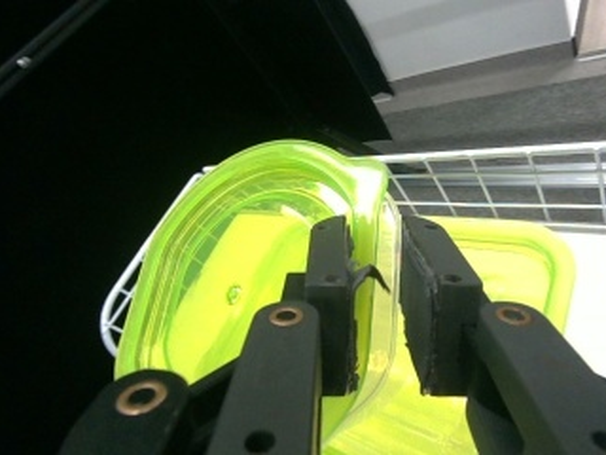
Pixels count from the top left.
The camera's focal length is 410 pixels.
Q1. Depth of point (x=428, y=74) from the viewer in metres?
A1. 1.82 m

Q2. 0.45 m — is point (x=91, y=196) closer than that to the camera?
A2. no

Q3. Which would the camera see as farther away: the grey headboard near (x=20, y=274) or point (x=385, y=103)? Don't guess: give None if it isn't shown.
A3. None

